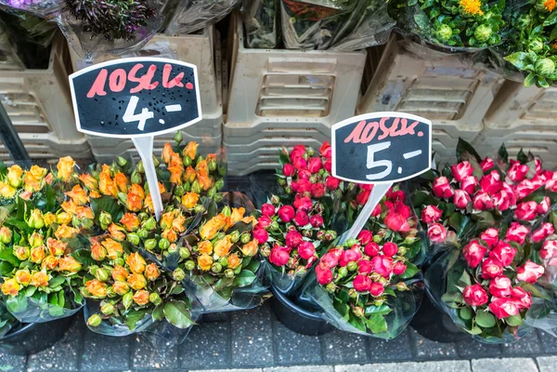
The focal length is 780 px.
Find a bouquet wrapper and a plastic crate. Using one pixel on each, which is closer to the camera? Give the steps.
Bouquet wrapper: at (392, 319), depth ≈ 148.3 cm
Plastic crate: at (284, 97), depth ≈ 169.8 cm
Depths: 148.3 < 169.8
Answer: bouquet wrapper
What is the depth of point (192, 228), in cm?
145.2
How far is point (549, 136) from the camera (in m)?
1.875
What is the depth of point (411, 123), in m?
1.304
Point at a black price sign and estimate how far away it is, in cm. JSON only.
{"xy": [136, 97], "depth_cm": 126.5}
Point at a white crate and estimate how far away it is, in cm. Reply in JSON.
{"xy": [432, 92], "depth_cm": 172.2}
